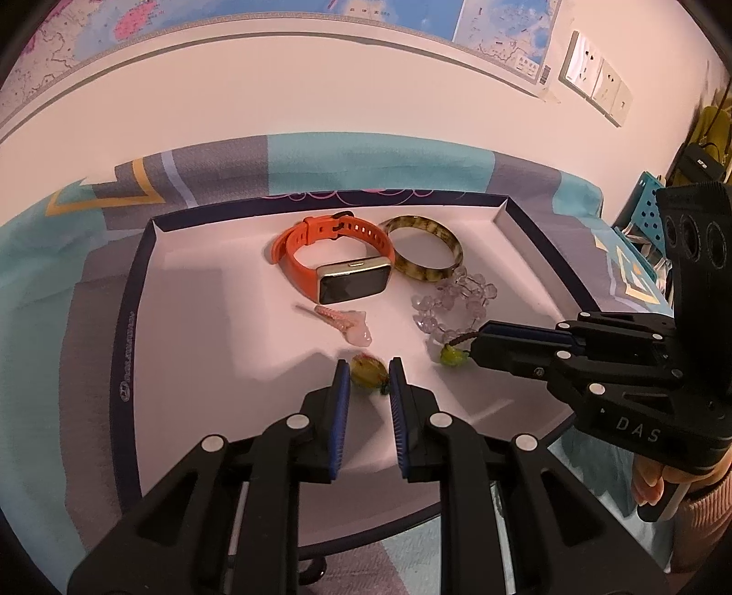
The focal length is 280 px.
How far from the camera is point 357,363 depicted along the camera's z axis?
12.9 cm

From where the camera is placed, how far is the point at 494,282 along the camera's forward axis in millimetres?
198

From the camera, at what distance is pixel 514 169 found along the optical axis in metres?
0.304

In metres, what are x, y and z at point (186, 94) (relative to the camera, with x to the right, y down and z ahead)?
(-0.145, -0.160, 0.145)

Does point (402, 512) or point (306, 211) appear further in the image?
point (306, 211)

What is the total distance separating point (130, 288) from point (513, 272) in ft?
0.877

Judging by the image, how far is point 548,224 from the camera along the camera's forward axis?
28.5 centimetres

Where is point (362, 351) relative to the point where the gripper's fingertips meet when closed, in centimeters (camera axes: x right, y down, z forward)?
(-0.3, -0.6, 1.4)

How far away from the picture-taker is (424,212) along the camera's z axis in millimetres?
217

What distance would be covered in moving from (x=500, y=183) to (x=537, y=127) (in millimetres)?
108

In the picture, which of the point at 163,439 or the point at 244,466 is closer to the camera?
the point at 244,466

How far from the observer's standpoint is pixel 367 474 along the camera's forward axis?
0.351 feet

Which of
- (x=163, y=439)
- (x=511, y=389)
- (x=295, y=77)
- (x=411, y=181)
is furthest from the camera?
(x=411, y=181)

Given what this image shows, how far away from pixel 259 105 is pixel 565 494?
0.933 feet

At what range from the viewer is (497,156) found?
289 mm

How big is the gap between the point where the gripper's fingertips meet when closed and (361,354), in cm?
1.4

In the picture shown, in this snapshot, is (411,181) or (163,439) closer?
(163,439)

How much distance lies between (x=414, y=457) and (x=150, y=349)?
0.135 meters

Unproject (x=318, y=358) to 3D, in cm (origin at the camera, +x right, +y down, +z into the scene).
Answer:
(-2.5, 3.1, 13.7)

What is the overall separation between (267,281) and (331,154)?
13.4 centimetres

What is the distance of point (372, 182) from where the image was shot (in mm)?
254

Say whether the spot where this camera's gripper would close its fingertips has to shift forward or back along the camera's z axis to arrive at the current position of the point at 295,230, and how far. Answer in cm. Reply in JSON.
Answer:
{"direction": "forward", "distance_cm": 3.6}

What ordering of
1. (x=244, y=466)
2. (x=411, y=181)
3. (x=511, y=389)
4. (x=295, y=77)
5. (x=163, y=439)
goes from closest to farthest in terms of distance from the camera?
(x=244, y=466) < (x=163, y=439) < (x=511, y=389) < (x=295, y=77) < (x=411, y=181)

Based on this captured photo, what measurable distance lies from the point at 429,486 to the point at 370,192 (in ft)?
0.602

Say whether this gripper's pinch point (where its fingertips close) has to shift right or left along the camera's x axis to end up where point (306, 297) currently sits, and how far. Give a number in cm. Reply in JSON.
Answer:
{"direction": "left", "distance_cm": 3.5}

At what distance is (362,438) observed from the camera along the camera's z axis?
11.7 centimetres

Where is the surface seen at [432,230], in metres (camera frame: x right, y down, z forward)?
(0.051, -0.052, 0.216)
